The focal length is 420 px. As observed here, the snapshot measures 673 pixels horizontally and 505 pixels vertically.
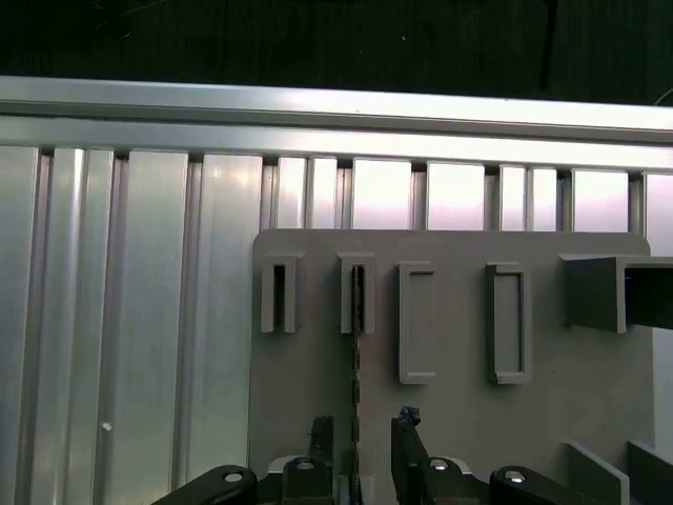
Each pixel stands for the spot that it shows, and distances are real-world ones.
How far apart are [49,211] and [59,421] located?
110mm

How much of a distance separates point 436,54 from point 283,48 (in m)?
0.391

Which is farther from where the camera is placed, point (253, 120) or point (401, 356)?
point (253, 120)

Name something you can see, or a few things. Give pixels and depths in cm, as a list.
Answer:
- flat grey plastic holder plate [464,421]: 21.1 cm
- ribbed aluminium tabletop [137,315]: 21.6 cm

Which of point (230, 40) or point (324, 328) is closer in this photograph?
point (324, 328)

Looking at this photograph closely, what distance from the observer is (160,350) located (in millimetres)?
216

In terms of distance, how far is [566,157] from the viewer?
22.4 cm

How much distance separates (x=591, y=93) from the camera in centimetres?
106.2

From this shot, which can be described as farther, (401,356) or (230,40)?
(230,40)

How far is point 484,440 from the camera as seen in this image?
8.30 inches

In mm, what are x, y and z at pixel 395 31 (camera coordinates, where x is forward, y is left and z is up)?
(1062, -156, 583)

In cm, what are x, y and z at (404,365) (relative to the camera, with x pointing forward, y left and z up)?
(20.0, -3.3, -5.2)

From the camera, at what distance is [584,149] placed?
224 mm

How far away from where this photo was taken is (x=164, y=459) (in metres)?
0.215

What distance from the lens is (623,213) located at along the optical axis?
0.732ft

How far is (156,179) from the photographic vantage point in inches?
8.60

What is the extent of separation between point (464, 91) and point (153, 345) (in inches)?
41.17

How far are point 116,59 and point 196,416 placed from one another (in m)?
1.120
